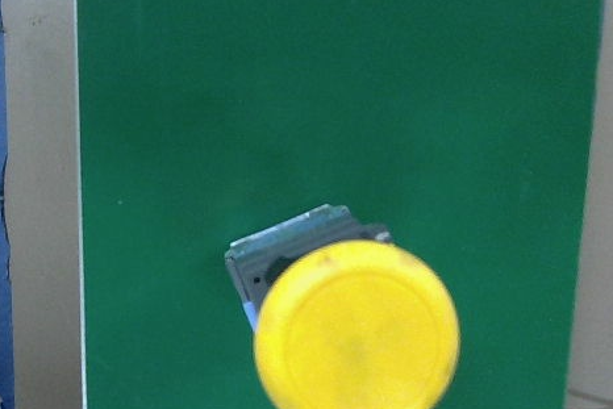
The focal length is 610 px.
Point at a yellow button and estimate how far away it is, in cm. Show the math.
Location: (358, 334)
Edges: (254, 341), (458, 341)
Apparent size = 458 - 254 = 204 px
Actual size: about 4.7 cm
Depth = focal length * actual size / apparent size = 610 * 4.7 / 204 = 14.1 cm
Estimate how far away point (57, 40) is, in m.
0.241
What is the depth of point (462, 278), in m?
0.187
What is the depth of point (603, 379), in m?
0.265
